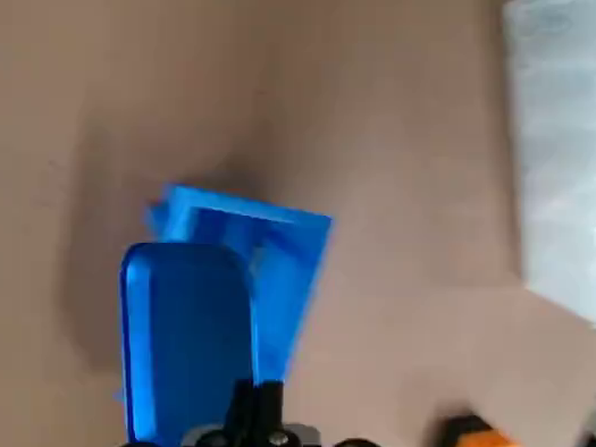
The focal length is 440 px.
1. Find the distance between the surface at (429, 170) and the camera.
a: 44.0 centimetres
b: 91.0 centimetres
a: 44.0 centimetres
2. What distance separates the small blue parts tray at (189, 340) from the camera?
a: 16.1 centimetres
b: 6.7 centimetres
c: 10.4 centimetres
a: 16.1 centimetres
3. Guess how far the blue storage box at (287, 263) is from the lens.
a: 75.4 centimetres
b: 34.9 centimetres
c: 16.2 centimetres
b: 34.9 centimetres
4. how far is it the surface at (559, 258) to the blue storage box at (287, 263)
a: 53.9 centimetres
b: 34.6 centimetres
b: 34.6 centimetres
